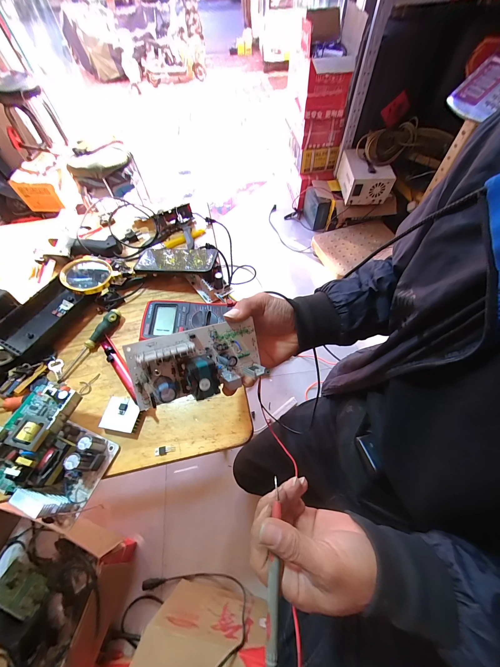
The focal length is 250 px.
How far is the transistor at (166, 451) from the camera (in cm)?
36.6
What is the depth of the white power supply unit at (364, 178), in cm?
125.6
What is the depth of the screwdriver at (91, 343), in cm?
44.8
